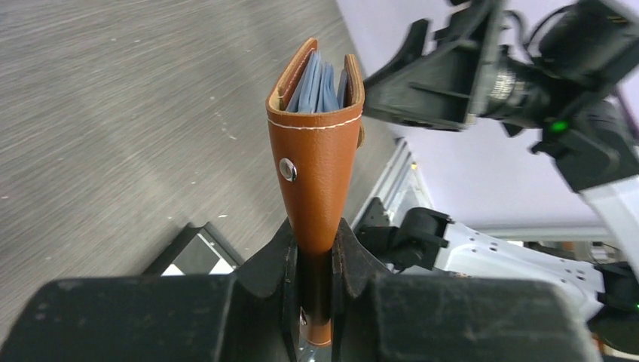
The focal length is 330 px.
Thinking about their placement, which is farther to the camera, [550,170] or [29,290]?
[550,170]

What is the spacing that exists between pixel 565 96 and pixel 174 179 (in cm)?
38.2

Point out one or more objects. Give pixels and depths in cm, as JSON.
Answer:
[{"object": "tan-brown folding card holder", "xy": [316, 151], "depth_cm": 8.4}, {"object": "round metal snap stud", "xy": [286, 170], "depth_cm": 8.9}]

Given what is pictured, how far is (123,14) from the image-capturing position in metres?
0.312

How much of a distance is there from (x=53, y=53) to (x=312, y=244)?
30.0 centimetres

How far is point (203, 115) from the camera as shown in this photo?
368 mm

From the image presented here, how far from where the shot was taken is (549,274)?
16.56 inches

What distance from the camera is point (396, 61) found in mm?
302

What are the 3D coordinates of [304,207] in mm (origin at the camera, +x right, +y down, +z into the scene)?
(-4, 7, 94)

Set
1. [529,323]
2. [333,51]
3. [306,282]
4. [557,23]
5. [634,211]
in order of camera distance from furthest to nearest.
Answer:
1. [333,51]
2. [634,211]
3. [557,23]
4. [306,282]
5. [529,323]

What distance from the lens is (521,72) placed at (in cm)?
27.9

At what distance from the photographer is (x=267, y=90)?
451mm

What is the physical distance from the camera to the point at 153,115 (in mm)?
323

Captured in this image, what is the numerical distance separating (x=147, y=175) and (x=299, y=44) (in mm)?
323

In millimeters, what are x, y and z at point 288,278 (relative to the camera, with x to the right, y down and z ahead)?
(-8, 24, 80)

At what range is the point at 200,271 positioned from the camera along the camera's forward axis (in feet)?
0.998

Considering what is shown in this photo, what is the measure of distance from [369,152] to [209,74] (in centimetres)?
35.7

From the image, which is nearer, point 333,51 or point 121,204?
point 121,204
